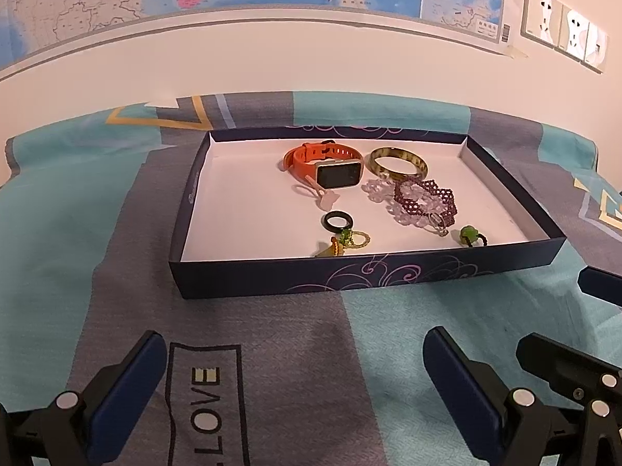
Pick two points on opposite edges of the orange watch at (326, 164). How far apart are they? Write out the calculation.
Physical size ≈ 7.0 cm
Endpoints: (288, 151), (361, 176)
Size in pixels = √((361 - 288)² + (176 - 151)²) = 77 px
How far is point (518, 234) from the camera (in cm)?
24.1
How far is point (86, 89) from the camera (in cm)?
32.4
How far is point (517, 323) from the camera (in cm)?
17.4
